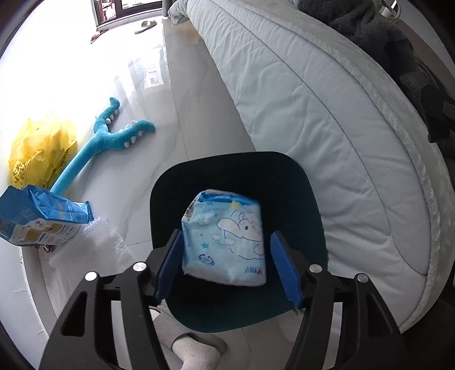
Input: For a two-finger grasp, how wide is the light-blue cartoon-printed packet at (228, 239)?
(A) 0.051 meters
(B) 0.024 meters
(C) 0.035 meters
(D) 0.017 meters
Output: (A)
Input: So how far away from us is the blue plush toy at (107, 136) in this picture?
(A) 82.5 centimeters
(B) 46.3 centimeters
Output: (B)
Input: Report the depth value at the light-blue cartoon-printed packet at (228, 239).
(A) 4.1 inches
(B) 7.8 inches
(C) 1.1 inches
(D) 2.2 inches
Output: (A)
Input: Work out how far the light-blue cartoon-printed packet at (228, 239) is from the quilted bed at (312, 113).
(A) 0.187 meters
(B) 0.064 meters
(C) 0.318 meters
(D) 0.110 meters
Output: (A)
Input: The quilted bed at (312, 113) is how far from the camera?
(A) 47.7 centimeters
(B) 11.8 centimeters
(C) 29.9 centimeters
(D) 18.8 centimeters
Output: (D)
